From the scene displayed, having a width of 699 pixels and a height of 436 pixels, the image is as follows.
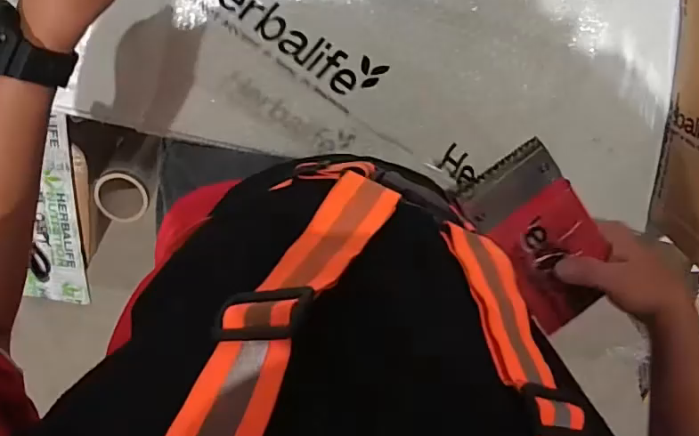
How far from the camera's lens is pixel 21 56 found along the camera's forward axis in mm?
247

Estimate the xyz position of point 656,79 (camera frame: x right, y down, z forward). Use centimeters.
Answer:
(35.8, -14.9, 54.6)

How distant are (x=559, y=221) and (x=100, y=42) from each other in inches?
17.23

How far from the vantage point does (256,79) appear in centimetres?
50.0

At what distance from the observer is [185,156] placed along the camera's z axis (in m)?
0.536

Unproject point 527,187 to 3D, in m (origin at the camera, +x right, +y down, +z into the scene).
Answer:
(0.130, -0.021, 0.385)

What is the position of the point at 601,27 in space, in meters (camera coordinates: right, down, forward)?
(0.267, -0.191, 0.503)

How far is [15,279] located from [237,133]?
0.269 m

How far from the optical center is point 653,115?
0.567 meters

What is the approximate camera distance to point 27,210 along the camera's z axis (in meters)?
0.301

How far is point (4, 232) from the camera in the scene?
28.5 centimetres

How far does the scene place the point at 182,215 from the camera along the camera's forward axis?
49.2cm

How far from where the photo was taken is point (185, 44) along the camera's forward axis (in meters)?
0.476

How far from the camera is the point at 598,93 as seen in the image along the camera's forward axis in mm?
541
